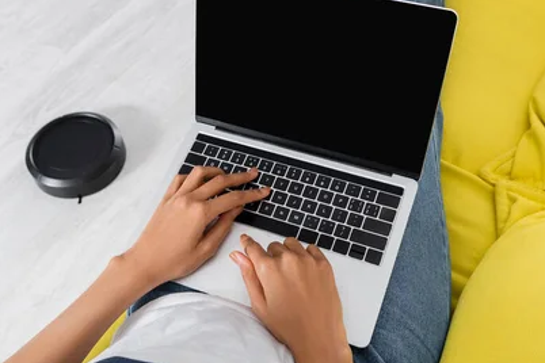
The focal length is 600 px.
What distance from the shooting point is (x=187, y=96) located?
1.49m

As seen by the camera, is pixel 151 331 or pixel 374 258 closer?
pixel 151 331

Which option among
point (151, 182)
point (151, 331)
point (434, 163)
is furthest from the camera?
point (151, 182)

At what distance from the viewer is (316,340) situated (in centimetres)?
67

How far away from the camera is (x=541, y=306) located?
2.20 ft

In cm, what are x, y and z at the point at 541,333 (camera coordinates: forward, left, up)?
(64, -29, -16)

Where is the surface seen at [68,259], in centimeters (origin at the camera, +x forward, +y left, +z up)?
(127, 43, -16)

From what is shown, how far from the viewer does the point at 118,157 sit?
1331mm

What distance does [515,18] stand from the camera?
105 centimetres

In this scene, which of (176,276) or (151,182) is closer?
(176,276)

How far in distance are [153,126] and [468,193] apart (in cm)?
80

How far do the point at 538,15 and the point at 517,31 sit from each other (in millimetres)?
55

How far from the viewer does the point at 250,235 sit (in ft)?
2.67

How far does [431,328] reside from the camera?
2.60 feet

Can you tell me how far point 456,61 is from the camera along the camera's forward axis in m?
1.03

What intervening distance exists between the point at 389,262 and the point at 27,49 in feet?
4.02

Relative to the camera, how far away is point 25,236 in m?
1.29

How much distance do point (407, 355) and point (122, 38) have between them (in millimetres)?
1187

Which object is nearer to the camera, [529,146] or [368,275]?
[368,275]

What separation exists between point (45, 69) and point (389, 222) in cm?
110

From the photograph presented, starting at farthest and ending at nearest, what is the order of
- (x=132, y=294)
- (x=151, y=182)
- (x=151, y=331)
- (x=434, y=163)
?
(x=151, y=182) → (x=434, y=163) → (x=132, y=294) → (x=151, y=331)

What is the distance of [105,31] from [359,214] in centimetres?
108

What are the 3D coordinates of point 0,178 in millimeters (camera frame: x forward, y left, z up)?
(1368, 624, 8)
